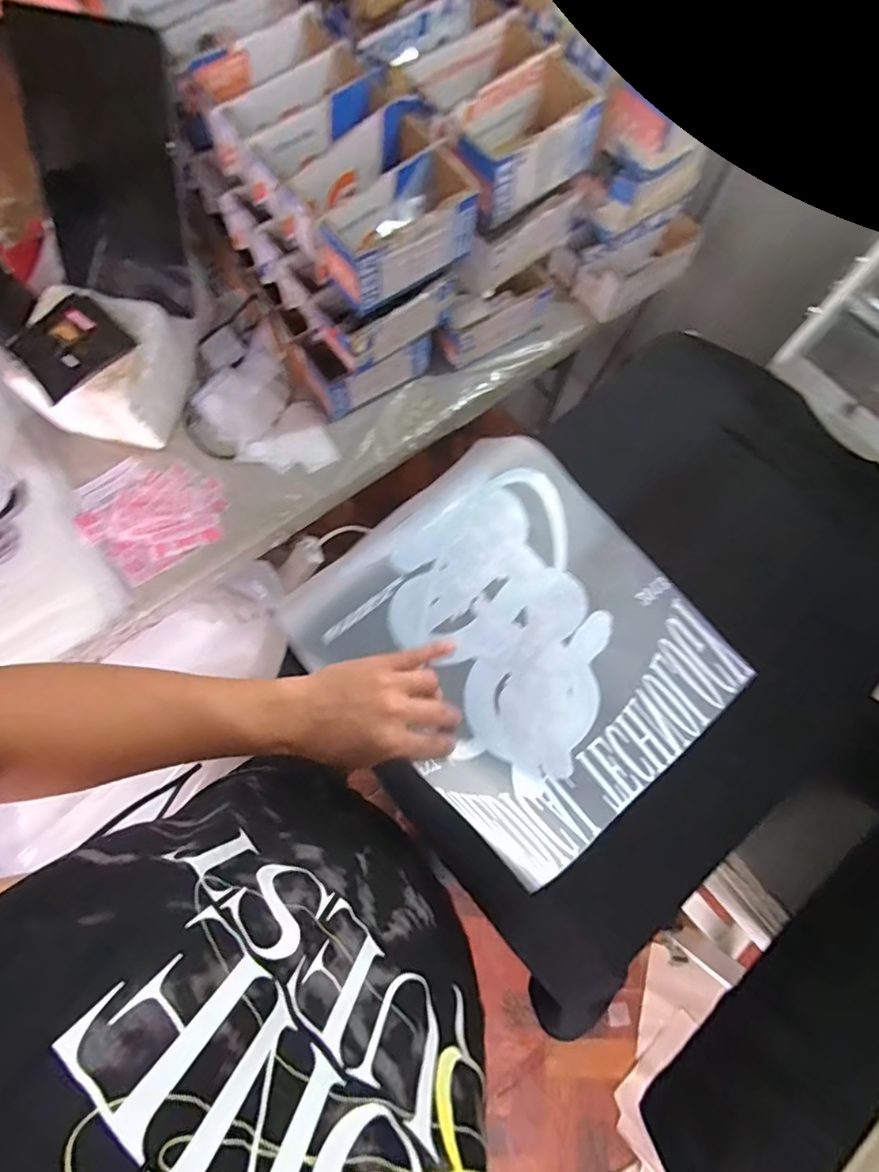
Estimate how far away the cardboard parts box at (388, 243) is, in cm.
55.0
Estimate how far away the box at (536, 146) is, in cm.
59.5
